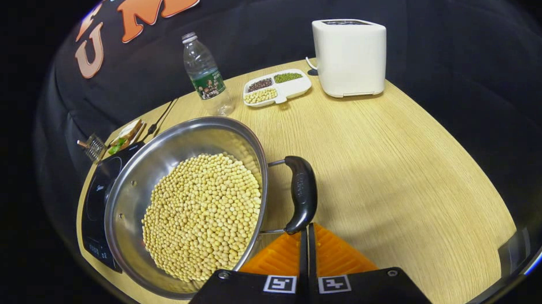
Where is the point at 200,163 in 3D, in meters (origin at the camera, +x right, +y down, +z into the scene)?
(-0.114, 0.021, 0.284)

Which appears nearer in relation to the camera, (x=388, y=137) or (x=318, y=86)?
(x=388, y=137)

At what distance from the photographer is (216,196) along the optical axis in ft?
0.76

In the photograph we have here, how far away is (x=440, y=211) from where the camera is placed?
123mm

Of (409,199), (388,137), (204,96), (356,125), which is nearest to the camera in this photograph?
(409,199)

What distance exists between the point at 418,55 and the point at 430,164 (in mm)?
625

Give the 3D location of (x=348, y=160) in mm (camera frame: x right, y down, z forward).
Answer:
(95, 13, 215)

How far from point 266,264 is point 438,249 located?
0.541 feet

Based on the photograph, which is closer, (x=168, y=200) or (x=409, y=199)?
(x=409, y=199)

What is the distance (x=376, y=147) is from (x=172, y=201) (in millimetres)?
305

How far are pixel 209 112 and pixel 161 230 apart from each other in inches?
10.90

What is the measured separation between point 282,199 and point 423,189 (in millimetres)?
165

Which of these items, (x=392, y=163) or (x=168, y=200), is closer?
(x=392, y=163)

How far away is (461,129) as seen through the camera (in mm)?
424

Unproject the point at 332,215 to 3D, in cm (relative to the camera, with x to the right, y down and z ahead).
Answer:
(6.0, 7.5, 17.1)

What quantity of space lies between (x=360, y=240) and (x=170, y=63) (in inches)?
30.73

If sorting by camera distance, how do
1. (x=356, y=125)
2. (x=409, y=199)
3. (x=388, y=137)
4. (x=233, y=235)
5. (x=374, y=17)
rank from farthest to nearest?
(x=374, y=17) → (x=356, y=125) → (x=388, y=137) → (x=233, y=235) → (x=409, y=199)

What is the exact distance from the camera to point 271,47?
1.834 feet

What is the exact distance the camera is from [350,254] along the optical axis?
0.280ft

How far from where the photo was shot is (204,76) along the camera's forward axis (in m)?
0.31

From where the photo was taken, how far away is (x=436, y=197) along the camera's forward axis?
136mm

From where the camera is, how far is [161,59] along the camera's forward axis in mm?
527

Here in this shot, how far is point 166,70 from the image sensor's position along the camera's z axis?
0.56 m
